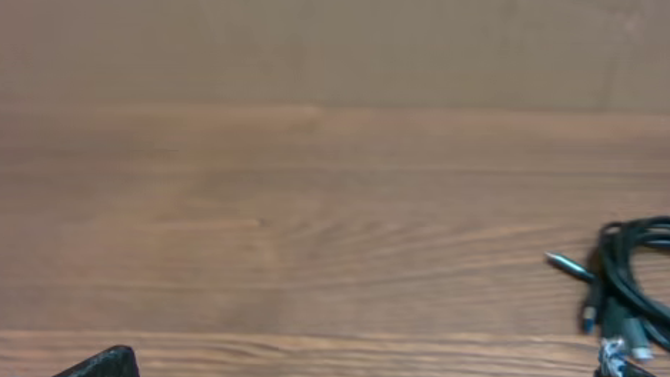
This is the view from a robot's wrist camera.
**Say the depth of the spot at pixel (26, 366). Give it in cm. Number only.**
27.9

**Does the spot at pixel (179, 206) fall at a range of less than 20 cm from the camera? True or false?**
False

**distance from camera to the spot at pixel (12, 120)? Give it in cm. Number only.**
57.8

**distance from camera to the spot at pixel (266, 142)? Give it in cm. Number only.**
51.9

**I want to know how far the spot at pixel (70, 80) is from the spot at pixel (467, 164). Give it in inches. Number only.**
20.1

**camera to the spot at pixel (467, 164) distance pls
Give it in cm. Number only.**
46.6

